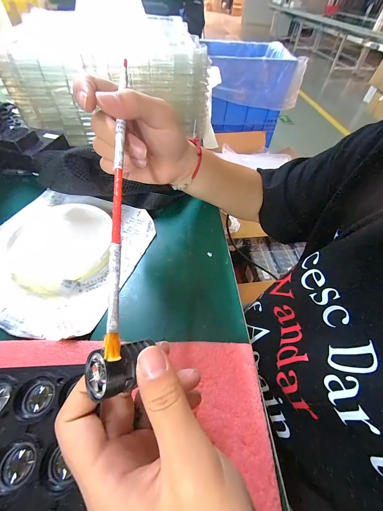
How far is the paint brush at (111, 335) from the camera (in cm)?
14.6
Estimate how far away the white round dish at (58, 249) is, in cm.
26.4
